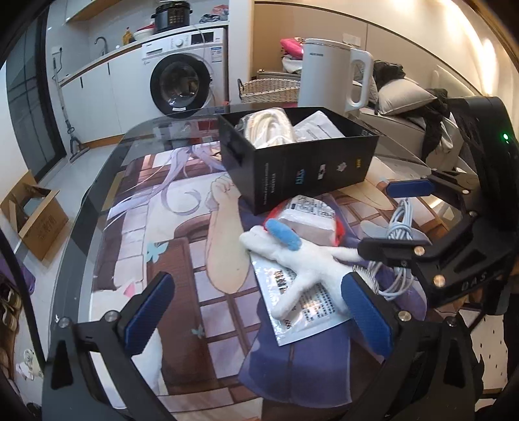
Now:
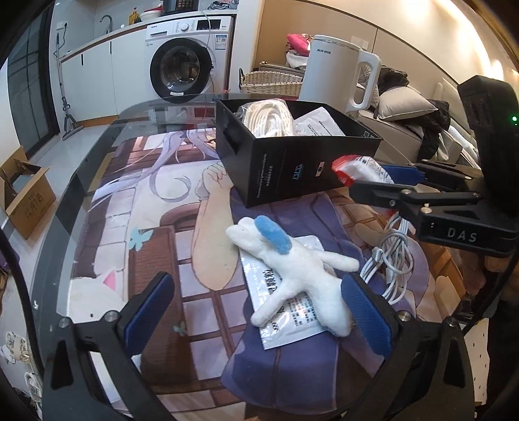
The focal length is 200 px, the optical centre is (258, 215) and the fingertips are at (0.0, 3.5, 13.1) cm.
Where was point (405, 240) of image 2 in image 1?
[409, 232]
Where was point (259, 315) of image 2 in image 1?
[272, 314]
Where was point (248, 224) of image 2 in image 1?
[259, 230]
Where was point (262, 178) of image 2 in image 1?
[267, 186]
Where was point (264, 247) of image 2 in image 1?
[277, 247]
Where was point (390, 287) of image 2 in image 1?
[397, 279]
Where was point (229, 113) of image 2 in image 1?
[230, 127]
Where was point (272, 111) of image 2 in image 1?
[272, 120]
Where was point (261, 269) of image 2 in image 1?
[272, 271]
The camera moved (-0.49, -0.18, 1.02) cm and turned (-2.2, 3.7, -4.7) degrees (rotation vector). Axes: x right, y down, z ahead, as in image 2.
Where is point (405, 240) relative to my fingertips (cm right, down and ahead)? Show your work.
Same point in image 1: (409, 232)
Lens distortion: too large to triangulate
Depth ≈ 14.9 cm
Right of the camera ≈ 13.7 cm
Down from the camera ≈ 2.4 cm
Offset = (right, down, depth) − fingertips = (13.7, 2.4, 14.9) − (0.0, 3.5, 13.1) = (13.7, -1.1, 1.8) cm
Between the fingers? no
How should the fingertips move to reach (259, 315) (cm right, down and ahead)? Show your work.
Same point in image 1: (272, 314)
Lens distortion: too large to triangulate
Depth ≈ 11.8 cm
Right of the camera ≈ 0.0 cm
Down from the camera ≈ 6.5 cm
Offset = (right, down, depth) − fingertips = (0.0, 6.5, 11.8) − (0.0, 3.5, 13.1) = (0.0, 3.0, -1.3) cm
Between the fingers? no
